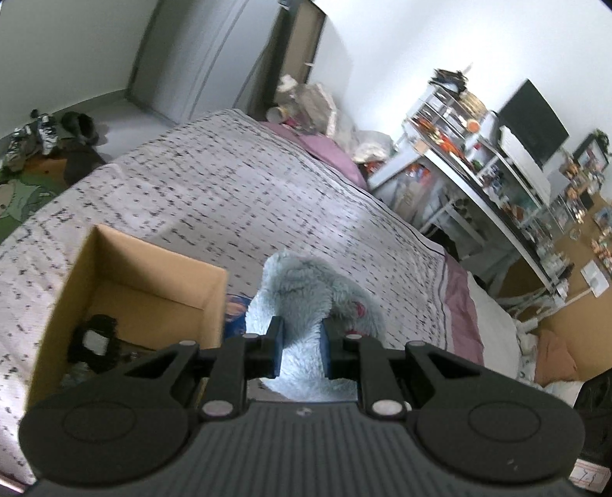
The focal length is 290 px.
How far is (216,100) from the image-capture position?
1.219 metres

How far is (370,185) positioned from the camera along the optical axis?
99.7 cm

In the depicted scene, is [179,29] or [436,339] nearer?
[436,339]

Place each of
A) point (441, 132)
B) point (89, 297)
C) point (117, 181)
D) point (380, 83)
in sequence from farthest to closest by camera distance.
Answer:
point (380, 83) → point (441, 132) → point (117, 181) → point (89, 297)

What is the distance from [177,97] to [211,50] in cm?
31.4

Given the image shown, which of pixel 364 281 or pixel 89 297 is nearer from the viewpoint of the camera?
pixel 89 297

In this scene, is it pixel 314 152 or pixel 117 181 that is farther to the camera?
pixel 314 152

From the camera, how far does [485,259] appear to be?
1.307 m

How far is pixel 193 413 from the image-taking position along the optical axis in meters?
0.055

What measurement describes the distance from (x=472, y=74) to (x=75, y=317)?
4.438ft

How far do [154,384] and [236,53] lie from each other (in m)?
1.396

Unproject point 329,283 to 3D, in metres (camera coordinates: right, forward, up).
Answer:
(0.013, 0.156, -0.019)

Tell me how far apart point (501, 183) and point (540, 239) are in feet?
1.014

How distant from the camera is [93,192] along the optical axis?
33.6 centimetres

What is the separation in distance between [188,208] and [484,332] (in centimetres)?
81.3

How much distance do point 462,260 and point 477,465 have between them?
50.64 inches

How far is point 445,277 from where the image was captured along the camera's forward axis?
73.3 cm

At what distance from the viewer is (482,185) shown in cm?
87.7

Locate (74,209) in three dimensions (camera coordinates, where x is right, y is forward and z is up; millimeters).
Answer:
(-317, 300, 55)

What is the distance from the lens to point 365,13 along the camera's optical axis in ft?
2.801

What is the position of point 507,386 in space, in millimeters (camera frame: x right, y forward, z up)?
(54, 57, -37)

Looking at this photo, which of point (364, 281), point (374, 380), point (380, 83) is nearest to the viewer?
point (374, 380)

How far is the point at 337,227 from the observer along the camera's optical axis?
60.7cm
